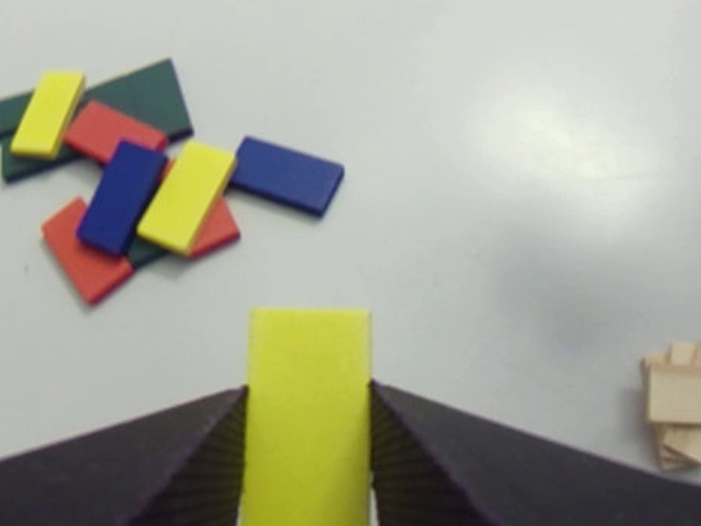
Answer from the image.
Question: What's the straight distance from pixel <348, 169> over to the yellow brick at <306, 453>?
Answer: Roughly 15.0 cm in a straight line.

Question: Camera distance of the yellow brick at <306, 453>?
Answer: About 12.9 cm.

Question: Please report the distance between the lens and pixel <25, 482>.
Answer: 6.5 cm, roughly.

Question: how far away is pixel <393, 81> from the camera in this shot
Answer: Approximately 27.8 cm.

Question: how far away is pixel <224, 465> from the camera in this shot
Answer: About 10.7 cm.

